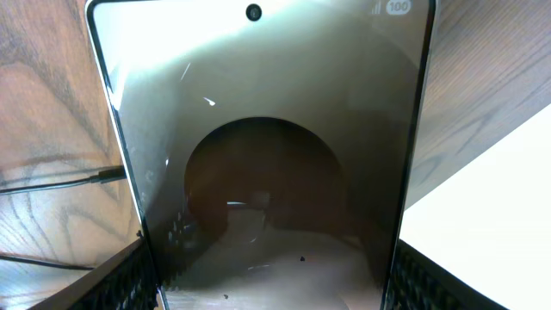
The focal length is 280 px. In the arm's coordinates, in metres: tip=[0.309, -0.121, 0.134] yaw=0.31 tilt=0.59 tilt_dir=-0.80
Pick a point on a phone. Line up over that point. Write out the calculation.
Phone: pixel (263, 89)
Where the gripper would land: (274, 254)
Gap right in the image ≈ 0.004 m
Gap up in the image ≈ 0.052 m
Image right, in the arm's axes = (cos(yaw), sin(yaw)) = (cos(0.31), sin(0.31)) = (0.952, 0.305)
Image up, in the arm's axes = (-sin(yaw), cos(yaw)) = (-0.305, 0.952)
Move = gap right × image right + gap up × image up = 0.004 × (0.952, 0.305) + 0.052 × (-0.305, 0.952) = (-0.012, 0.051) m
New position = tip + move = (0.309, -0.121) + (-0.012, 0.051) = (0.297, -0.070) m
Length of the move = √((-0.012)² + 0.051²) = 0.052 m
Lined up before moving (within 0.02 m)? 0.052 ≥ 0.02, so no
